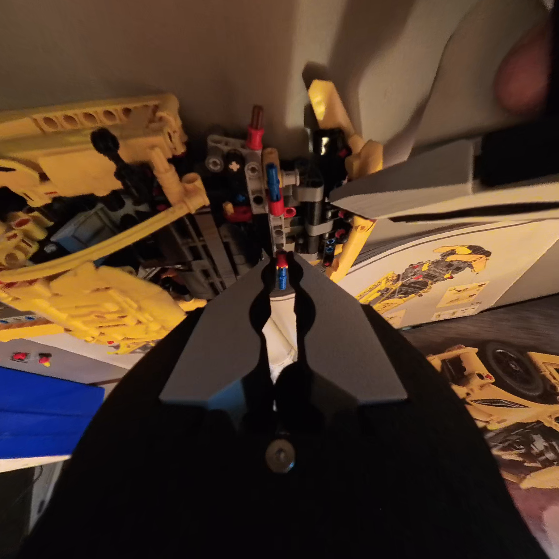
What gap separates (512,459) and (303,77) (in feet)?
1.30

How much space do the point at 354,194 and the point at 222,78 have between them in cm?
7.2

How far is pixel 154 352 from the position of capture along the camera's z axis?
0.253 feet

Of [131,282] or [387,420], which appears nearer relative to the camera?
[387,420]

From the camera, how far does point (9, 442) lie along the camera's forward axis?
31.1cm

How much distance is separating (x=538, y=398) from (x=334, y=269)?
30.7cm

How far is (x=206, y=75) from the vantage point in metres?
0.10

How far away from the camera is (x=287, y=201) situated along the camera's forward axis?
0.13 metres

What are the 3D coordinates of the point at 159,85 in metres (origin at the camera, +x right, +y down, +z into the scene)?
(-0.049, -0.079, 0.104)

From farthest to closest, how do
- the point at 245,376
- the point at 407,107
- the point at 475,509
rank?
the point at 407,107 → the point at 245,376 → the point at 475,509

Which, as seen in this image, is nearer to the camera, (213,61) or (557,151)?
(557,151)

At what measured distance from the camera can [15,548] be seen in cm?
79.0

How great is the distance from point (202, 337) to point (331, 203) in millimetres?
86

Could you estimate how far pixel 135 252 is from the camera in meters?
0.12

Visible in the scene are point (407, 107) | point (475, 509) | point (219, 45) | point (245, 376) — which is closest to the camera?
point (475, 509)

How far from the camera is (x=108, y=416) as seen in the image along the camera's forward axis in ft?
0.20

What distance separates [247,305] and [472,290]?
285mm

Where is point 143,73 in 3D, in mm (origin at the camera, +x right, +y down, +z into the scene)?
(-53, -80, 100)

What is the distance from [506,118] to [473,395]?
0.34 metres

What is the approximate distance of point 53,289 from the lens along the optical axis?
98 millimetres

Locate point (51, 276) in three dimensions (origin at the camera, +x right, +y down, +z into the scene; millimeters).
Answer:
(-90, -1, 100)

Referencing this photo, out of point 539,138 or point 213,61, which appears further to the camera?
point 213,61

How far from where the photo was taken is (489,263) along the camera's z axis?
0.23 m
